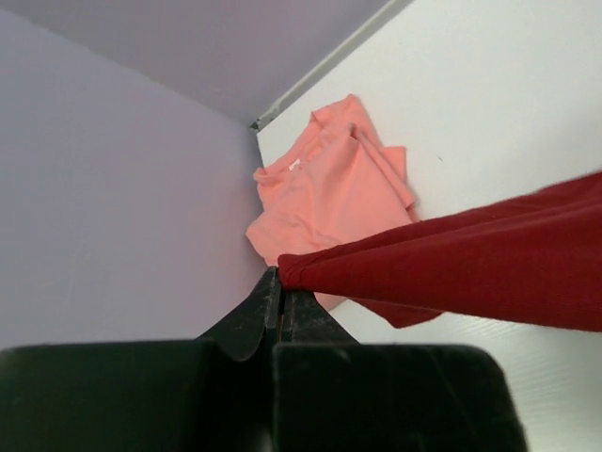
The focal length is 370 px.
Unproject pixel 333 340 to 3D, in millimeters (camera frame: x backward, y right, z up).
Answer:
(-77, 6, -23)

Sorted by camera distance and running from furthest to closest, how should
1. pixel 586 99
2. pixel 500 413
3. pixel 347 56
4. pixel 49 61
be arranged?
pixel 347 56 > pixel 49 61 > pixel 586 99 > pixel 500 413

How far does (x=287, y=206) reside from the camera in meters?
0.55

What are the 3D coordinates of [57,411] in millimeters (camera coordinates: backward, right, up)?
(-30, -20, -15)

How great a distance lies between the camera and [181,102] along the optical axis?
0.62m

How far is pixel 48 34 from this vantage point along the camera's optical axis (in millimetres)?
481

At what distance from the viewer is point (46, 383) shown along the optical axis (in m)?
0.03

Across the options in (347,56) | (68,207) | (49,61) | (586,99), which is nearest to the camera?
(586,99)

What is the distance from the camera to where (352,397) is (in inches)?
1.19

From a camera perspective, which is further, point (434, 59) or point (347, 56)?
point (347, 56)

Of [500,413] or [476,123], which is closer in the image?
[500,413]

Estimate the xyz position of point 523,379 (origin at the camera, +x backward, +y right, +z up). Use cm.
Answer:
(-35.6, 21.5, -14.5)

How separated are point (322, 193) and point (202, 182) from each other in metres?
0.19

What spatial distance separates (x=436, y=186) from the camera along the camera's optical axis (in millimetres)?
450

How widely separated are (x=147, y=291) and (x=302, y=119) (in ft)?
1.22

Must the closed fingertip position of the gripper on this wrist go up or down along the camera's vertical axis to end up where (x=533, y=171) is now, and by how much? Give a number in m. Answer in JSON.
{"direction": "up", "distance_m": 0.079}

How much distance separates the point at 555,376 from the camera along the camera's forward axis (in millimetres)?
340

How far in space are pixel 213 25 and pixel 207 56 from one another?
0.177 feet

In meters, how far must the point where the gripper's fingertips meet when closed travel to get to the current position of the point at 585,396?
0.34

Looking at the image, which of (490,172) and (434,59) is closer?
(490,172)

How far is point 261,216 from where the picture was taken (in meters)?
0.58

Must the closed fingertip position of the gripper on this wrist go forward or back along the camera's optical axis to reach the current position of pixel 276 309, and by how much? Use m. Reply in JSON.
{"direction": "back", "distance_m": 0.053}

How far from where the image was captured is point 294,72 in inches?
25.32

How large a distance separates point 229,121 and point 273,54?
0.506 feet

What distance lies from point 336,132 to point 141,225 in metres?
0.30

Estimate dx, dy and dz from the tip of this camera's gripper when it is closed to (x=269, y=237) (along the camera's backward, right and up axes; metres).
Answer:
(-0.413, -0.046, 0.006)
